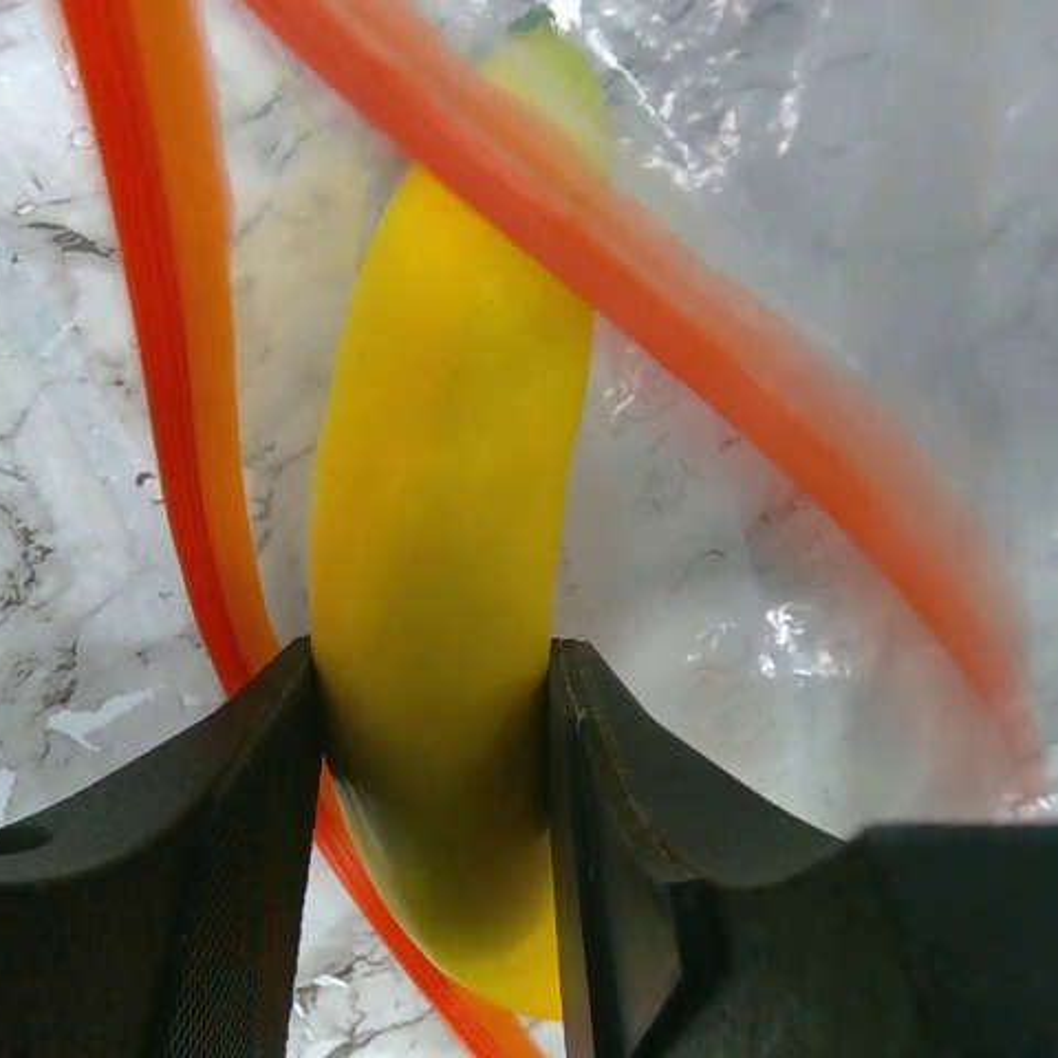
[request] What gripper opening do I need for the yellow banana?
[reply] Around 3.3 cm, I'd say.
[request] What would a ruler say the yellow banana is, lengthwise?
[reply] Approximately 10.9 cm.
